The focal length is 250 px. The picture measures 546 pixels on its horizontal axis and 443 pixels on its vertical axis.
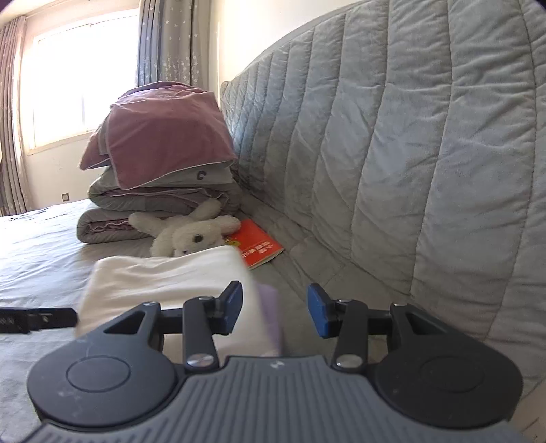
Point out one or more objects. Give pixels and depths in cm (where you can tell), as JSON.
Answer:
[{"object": "pillow", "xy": [164, 133], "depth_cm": 56.9}, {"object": "quilted headboard", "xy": [427, 143], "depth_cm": 28.7}, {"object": "curtained window", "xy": [65, 78]}]

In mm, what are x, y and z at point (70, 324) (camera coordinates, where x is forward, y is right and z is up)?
(156, -181, -87)

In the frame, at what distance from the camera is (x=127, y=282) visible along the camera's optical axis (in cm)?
21.6

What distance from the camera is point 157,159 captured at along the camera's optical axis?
0.583 meters

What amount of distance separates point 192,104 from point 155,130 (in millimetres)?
133

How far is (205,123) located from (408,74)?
50.0 centimetres

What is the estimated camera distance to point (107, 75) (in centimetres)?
185.2

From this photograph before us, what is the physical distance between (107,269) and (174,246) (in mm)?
351

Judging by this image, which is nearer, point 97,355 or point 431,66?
point 97,355

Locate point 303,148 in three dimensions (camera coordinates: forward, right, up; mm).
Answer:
(579, 67, 184)

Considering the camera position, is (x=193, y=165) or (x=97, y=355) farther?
(x=193, y=165)

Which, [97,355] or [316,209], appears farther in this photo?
[316,209]

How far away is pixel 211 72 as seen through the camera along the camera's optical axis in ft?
6.780

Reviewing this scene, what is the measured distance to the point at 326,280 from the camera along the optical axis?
1.439ft

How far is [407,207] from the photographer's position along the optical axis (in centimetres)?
31.4

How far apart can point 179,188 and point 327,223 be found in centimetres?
49.7

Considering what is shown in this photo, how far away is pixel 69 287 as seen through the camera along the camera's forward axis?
1.590 ft

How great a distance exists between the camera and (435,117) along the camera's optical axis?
273mm
